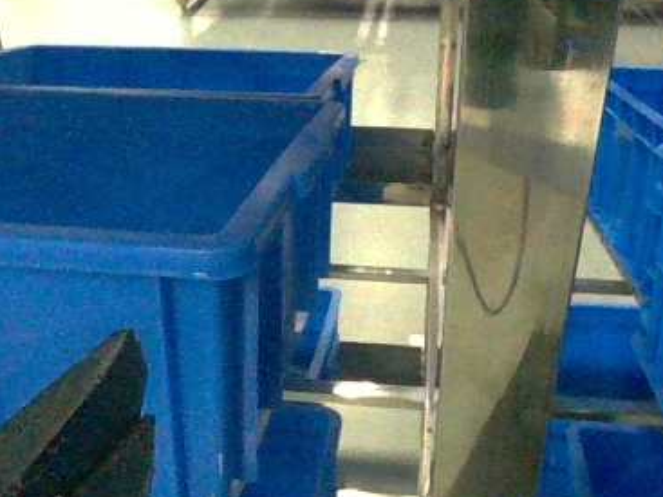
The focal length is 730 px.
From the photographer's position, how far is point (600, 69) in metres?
0.184

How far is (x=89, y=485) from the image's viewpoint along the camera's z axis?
8.9cm

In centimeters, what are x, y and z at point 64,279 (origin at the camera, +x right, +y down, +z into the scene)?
(-12.4, 1.4, 35.1)

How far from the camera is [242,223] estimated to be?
0.360 m

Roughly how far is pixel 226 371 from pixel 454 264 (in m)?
0.187

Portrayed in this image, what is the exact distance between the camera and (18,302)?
0.361 meters

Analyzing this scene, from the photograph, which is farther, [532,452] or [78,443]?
[532,452]

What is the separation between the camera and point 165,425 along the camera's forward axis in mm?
374

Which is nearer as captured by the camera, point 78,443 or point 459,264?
point 78,443

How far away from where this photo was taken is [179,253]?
1.083ft

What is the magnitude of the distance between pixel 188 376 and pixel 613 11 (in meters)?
0.267

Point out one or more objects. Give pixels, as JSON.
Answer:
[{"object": "shelf", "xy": [535, 103]}]

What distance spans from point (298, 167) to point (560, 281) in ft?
0.857

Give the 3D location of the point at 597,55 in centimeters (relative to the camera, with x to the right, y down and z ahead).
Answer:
(6.6, -4.8, 17.5)

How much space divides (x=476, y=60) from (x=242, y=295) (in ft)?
0.709

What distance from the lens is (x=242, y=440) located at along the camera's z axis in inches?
16.08

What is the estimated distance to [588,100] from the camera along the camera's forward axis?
0.182 m

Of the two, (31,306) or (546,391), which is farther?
(31,306)
